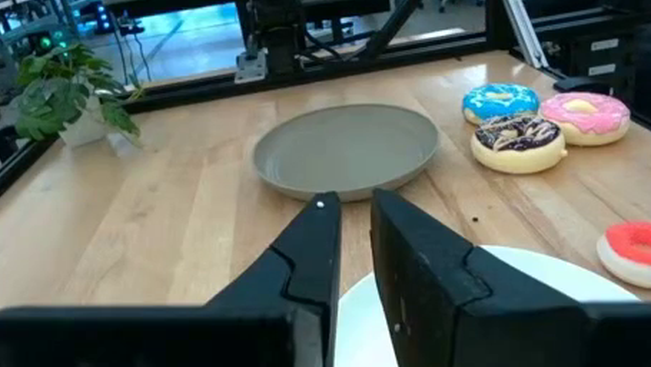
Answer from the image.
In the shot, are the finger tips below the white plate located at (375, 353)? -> no
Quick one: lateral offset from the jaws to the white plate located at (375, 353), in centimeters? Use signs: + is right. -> 2.9
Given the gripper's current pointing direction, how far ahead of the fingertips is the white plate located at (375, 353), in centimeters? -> 10.6
